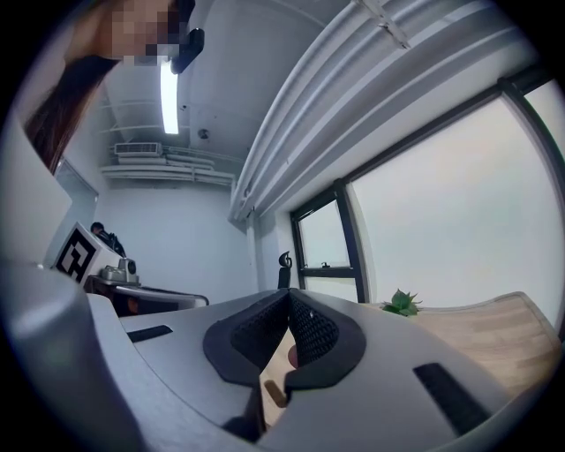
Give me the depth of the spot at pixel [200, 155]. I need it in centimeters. The camera is separated from the spot at pixel [200, 155] by 216.1 cm.
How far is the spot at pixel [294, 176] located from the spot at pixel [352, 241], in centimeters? The spot at pixel [294, 176] and the spot at pixel [352, 241] are 92.1 cm apart.
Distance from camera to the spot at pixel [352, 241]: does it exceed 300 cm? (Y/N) N.
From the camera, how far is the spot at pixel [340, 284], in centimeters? Seen from the camera, the spot at pixel [340, 284] lies at a depth of 125.8 cm.
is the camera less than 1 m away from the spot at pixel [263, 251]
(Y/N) N.
